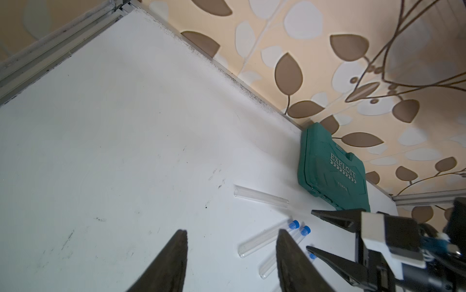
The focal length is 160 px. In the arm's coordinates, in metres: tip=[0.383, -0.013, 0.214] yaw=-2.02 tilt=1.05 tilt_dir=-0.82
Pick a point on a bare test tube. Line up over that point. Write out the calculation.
Bare test tube: pixel (245, 193)
Where the gripper would land: (163, 236)
Error right in the image ≈ 0.146 m
Error up in the image ≈ 0.074 m
Image right, in the arm's axes = (cos(yaw), sin(yaw)) = (cos(-2.02), sin(-2.02)) = (-0.434, -0.901)
Image up, in the arm's axes = (-sin(yaw), cos(yaw)) = (0.901, -0.434)
Move = error right · image right + error up · image up = 0.146 · (-0.434, -0.901) + 0.074 · (0.901, -0.434) = (0.003, -0.164) m
Target = tip + move = (0.383, -0.013) + (0.003, -0.164) = (0.386, -0.177) m
Length of the move = √(0.003² + (-0.164)²) = 0.164 m
Lined up before the move (within 0.02 m)? 0.164 ≥ 0.02, so no
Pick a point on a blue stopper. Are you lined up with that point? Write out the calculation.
Blue stopper: pixel (306, 230)
Where the gripper would land: (163, 236)
Error right in the image ≈ 0.307 m
Error up in the image ≈ 0.008 m
Image right, in the arm's axes = (cos(yaw), sin(yaw)) = (cos(-2.02), sin(-2.02)) = (-0.434, -0.901)
Image up, in the arm's axes = (-sin(yaw), cos(yaw)) = (0.901, -0.434)
Move = error right · image right + error up · image up = 0.307 · (-0.434, -0.901) + 0.008 · (0.901, -0.434) = (-0.126, -0.280) m
Target = tip + move = (0.383, -0.013) + (-0.126, -0.280) = (0.257, -0.293) m
Length of the move = √((-0.126)² + (-0.280)²) = 0.307 m
Lined up (within 0.02 m)? 0.307 ≥ 0.02, so no
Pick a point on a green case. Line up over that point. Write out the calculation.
Green case: pixel (330, 170)
Where the gripper would land: (163, 236)
Error right in the image ≈ 0.383 m
Error up in the image ≈ 0.140 m
Image right, in the arm's axes = (cos(yaw), sin(yaw)) = (cos(-2.02), sin(-2.02)) = (-0.434, -0.901)
Image up, in the arm's axes = (-sin(yaw), cos(yaw)) = (0.901, -0.434)
Move = error right · image right + error up · image up = 0.383 · (-0.434, -0.901) + 0.140 · (0.901, -0.434) = (-0.040, -0.406) m
Target = tip + move = (0.383, -0.013) + (-0.040, -0.406) = (0.343, -0.419) m
Length of the move = √((-0.040)² + (-0.406)²) = 0.408 m
Lined up before the move (within 0.02 m)? 0.408 ≥ 0.02, so no
